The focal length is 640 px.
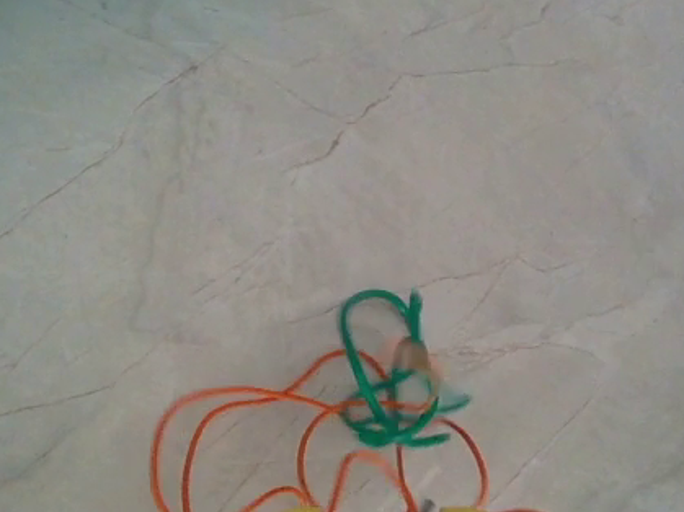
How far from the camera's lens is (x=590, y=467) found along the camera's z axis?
0.833ft

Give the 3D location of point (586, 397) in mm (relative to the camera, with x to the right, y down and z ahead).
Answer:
(103, 60, 262)

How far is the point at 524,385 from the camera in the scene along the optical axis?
0.815 feet

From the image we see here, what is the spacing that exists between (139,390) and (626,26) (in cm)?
29.3

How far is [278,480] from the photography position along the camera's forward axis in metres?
0.198

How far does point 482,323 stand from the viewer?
0.246 m

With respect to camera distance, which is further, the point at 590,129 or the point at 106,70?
the point at 590,129

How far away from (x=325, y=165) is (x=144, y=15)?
75 millimetres

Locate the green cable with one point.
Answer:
(361, 372)

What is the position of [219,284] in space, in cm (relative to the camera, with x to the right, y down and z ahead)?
(-3.8, 0.9, 20.4)

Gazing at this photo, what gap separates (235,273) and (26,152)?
0.224 ft

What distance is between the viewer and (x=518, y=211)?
0.876 feet

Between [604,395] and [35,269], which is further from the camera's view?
[604,395]

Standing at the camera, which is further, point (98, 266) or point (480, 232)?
point (480, 232)

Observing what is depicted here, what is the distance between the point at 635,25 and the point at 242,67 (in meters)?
0.221

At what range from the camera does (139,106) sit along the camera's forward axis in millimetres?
206

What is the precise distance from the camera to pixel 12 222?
182 mm

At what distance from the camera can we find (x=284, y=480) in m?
0.199
